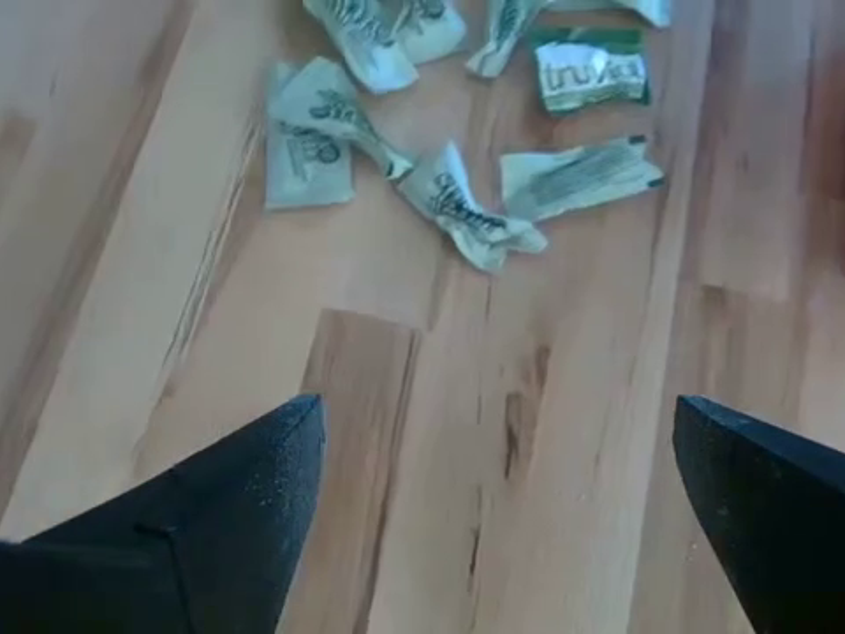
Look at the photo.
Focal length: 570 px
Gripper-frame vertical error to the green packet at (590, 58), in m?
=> up 0.074
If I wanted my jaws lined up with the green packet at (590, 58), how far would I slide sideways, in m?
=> right 0.046
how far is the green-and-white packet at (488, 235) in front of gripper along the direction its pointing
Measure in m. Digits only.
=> 0.120
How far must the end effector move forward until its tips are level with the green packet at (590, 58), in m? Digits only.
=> 0.161
